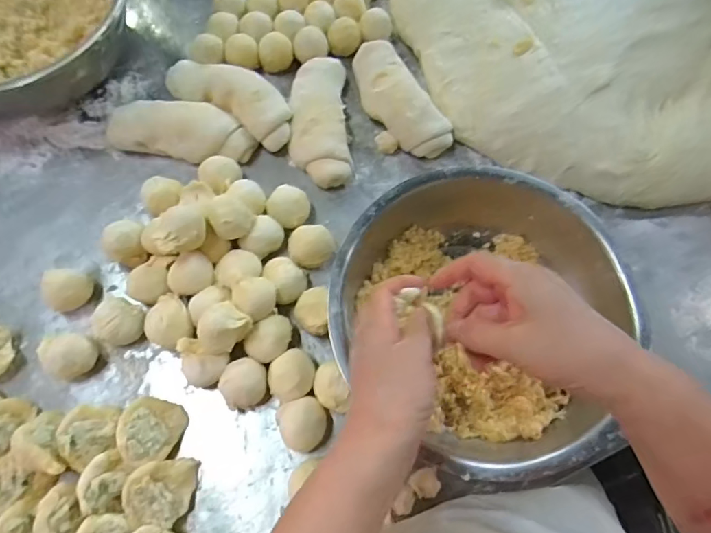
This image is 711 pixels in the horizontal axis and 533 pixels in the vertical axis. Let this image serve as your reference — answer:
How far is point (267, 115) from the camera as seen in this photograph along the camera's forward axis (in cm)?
53.1

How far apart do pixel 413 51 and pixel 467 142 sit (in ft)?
0.49

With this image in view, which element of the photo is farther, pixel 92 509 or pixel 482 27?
pixel 482 27

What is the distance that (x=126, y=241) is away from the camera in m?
0.47

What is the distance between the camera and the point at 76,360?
1.417 ft

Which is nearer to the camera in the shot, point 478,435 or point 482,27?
point 478,435

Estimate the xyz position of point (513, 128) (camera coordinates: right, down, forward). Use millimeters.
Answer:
(181, -159, 526)

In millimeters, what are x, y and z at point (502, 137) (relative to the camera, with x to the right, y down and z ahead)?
(170, -149, 532)

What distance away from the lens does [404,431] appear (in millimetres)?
266

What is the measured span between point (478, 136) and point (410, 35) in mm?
177

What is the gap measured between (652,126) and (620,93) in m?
0.05

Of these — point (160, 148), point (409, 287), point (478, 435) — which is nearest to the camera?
point (409, 287)

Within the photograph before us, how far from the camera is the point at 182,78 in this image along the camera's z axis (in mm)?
542

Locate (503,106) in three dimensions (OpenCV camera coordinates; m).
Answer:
(0.170, -0.184, 0.525)

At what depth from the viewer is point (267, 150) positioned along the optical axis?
1.785 ft

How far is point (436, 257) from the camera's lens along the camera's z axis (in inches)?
19.81

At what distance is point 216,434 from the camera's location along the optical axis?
464 mm

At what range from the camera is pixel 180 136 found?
512mm

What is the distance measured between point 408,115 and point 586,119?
0.20 metres

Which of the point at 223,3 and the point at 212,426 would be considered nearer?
the point at 212,426

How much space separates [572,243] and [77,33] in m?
0.56

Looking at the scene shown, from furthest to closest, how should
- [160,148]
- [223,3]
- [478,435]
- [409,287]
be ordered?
[223,3], [160,148], [478,435], [409,287]

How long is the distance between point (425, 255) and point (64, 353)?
36.8 cm
